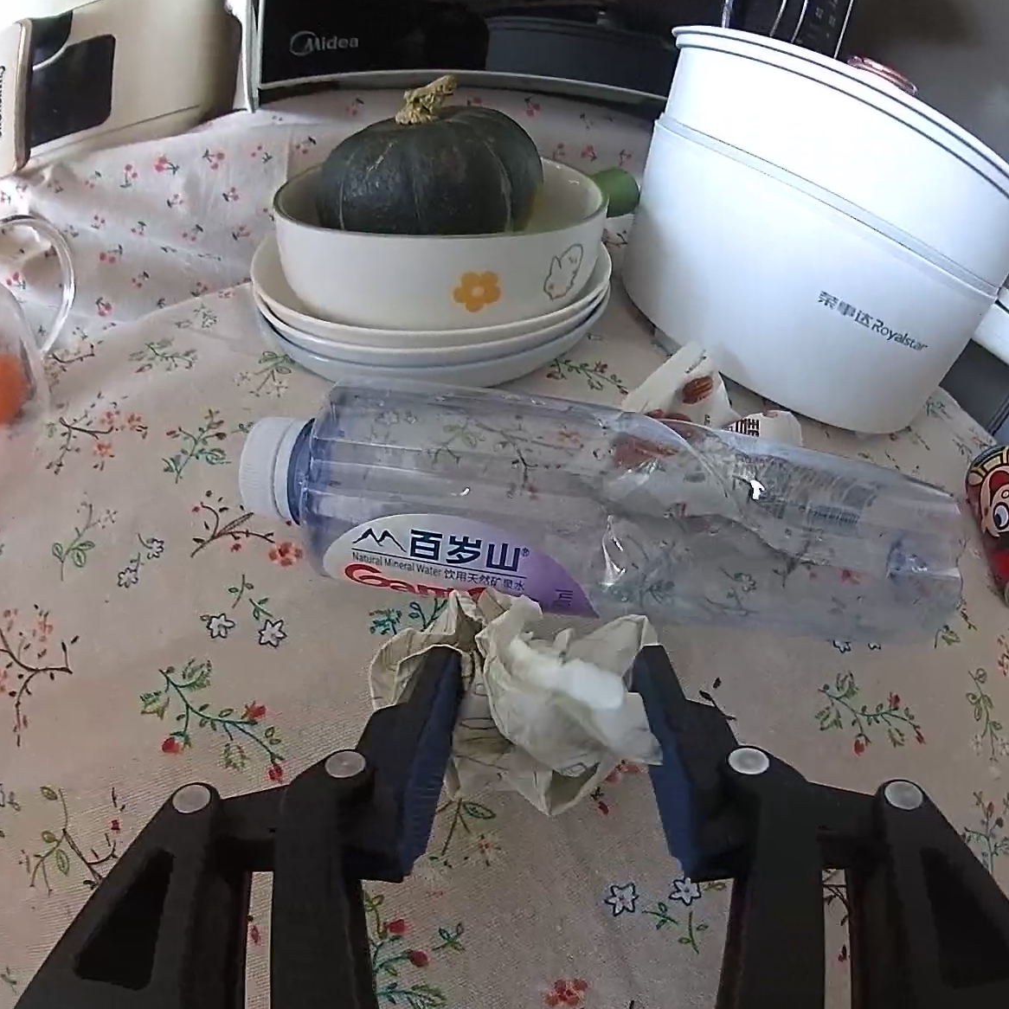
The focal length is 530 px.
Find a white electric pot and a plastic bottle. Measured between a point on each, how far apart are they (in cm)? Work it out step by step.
White electric pot: pixel (823, 229), depth ≈ 17.5 cm
Plastic bottle: pixel (409, 487), depth ≈ 12.8 cm
Offset across the image ≈ 18.8 cm
Depth offset = 17.5 − 12.8 = 4.7 cm
Straight-line distance = √(offset across the image² + depth offset²) = √(18.8² + 4.7²) = 19.4 cm
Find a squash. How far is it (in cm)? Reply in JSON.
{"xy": [428, 171], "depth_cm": 16.1}
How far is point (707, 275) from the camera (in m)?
0.22
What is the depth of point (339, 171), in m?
0.17
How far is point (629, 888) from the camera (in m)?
0.11
